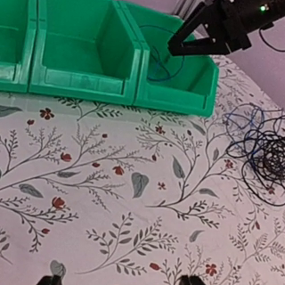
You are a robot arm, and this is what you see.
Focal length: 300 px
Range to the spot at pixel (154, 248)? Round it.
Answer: ~27 cm
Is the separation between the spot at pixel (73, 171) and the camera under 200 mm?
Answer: no
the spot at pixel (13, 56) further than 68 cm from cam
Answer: no
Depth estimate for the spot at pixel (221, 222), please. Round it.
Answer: ~32 cm
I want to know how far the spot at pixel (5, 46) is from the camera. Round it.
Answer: ~36 cm
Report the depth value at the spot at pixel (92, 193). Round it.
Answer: ~28 cm
